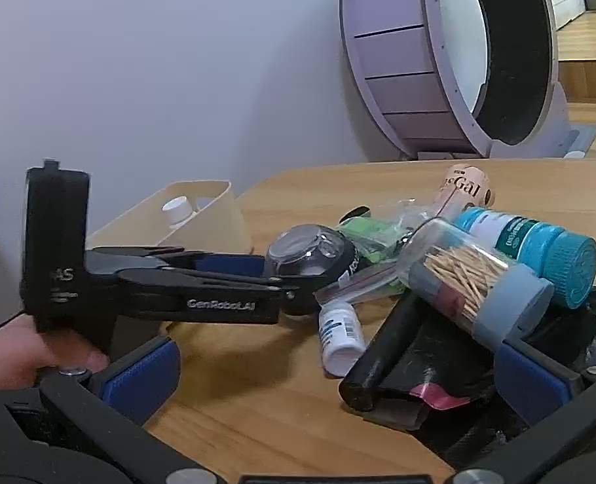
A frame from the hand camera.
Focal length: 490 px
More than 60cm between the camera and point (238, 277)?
No.
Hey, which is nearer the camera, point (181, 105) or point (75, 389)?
Point (75, 389).
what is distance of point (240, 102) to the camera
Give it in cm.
116.2cm.
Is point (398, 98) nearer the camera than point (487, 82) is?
Yes.
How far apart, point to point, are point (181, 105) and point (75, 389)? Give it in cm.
106.4cm.
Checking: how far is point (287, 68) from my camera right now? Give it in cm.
122.8cm.
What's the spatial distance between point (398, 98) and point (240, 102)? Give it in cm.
39.8cm.
